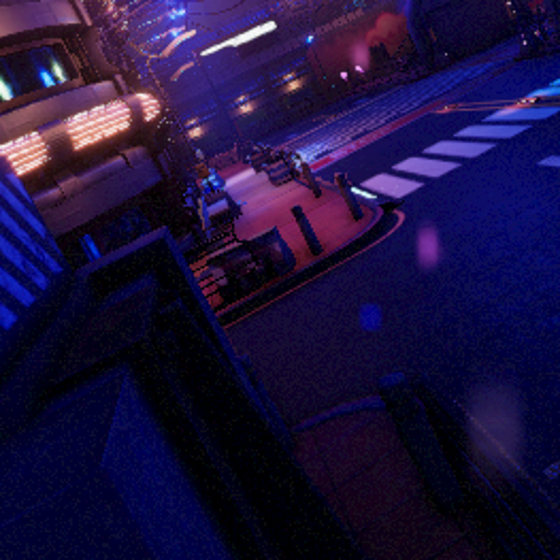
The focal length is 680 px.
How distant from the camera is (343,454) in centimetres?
675

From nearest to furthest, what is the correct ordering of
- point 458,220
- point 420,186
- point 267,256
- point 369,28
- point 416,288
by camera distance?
point 416,288
point 458,220
point 267,256
point 420,186
point 369,28

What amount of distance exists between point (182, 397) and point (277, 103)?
6240 centimetres

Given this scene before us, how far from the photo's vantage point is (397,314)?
31.2ft

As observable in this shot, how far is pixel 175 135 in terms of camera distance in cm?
6334

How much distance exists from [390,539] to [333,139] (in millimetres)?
28755

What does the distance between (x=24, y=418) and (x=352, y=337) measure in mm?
6924

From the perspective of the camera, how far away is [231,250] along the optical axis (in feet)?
44.8

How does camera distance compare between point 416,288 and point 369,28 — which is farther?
point 369,28

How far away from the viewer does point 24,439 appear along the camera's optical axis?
2246mm

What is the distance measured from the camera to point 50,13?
17232 mm

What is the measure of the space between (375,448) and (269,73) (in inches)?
2356

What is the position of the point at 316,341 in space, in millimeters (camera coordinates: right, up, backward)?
(592, -792, -10156)

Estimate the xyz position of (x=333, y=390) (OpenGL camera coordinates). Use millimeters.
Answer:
(699, -1225, -8499)

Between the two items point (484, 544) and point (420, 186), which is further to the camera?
point (420, 186)

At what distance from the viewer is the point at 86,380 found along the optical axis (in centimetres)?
317

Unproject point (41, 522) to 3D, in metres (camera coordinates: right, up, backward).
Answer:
(-0.50, -0.51, -1.76)

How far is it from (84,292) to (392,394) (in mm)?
2183

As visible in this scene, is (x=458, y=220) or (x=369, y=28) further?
(x=369, y=28)

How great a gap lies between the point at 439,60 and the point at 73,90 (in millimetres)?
29124

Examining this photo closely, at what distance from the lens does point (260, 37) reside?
38.8 m

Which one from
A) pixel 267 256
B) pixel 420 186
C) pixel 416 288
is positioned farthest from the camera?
pixel 420 186

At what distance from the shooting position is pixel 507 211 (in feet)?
35.7
